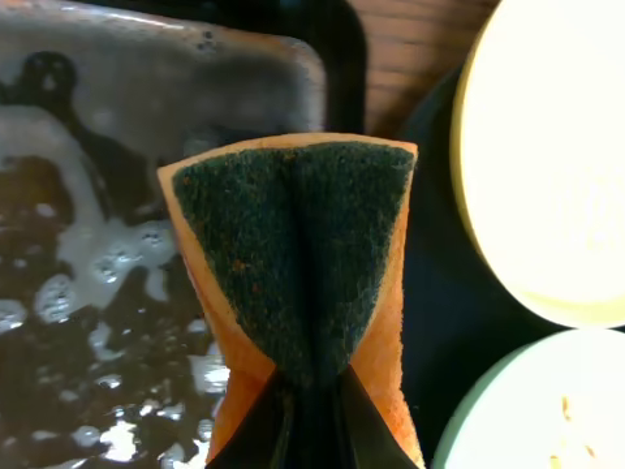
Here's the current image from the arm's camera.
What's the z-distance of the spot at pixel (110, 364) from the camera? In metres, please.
Close to 0.166 metres.
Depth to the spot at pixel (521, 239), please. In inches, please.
That's 7.9 inches.
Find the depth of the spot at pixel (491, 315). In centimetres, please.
Roughly 21.3 centimetres.
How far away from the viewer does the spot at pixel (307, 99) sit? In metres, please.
I'd say 0.184 metres.
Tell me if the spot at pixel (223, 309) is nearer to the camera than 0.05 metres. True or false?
false
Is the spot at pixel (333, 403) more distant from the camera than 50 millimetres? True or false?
true
